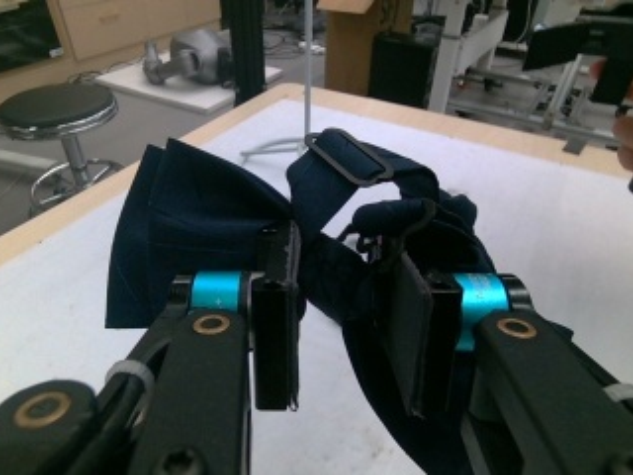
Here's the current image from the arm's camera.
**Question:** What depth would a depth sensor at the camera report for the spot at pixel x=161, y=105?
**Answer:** about 2.24 m

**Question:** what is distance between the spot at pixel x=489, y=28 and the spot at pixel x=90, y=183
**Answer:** about 2.15 m

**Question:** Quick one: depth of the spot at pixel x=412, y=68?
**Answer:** about 2.09 m

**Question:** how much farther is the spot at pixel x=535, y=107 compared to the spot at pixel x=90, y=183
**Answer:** about 0.80 m

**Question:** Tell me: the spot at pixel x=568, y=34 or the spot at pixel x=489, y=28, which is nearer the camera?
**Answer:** the spot at pixel x=568, y=34

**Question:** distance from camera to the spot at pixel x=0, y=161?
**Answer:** about 1.64 m

